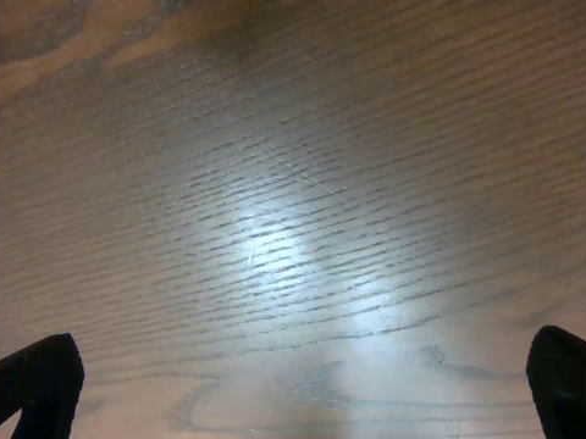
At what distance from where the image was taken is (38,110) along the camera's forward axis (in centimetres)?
17.8

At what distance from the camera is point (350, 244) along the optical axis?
19.1cm

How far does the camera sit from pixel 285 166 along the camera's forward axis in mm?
176

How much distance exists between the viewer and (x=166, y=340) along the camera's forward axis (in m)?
0.24

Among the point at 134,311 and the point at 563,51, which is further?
the point at 134,311

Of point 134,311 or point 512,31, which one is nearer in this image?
point 512,31

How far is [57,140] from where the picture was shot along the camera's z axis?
0.603 feet

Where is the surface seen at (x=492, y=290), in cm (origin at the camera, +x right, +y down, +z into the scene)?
(10.0, 3.6, 19.3)

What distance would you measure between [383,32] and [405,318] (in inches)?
5.53

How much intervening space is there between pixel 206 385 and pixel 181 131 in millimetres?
162

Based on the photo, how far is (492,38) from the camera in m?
0.14

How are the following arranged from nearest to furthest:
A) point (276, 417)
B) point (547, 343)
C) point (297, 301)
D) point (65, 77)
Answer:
point (547, 343) < point (65, 77) < point (297, 301) < point (276, 417)

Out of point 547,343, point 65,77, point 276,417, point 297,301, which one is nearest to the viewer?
point 547,343

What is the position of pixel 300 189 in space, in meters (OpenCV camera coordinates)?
(0.004, -0.014, 0.180)

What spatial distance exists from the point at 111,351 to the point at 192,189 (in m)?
0.13

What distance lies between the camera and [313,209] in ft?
0.60

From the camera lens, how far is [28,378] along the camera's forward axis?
0.08 metres

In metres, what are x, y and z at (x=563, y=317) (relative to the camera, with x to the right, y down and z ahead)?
(0.140, 0.051, 0.196)

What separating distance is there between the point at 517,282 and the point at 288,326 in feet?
0.39

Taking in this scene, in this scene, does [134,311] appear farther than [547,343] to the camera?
Yes

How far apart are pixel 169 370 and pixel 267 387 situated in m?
0.06

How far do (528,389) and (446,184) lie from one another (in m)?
0.14

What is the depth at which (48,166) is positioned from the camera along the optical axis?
0.19 m
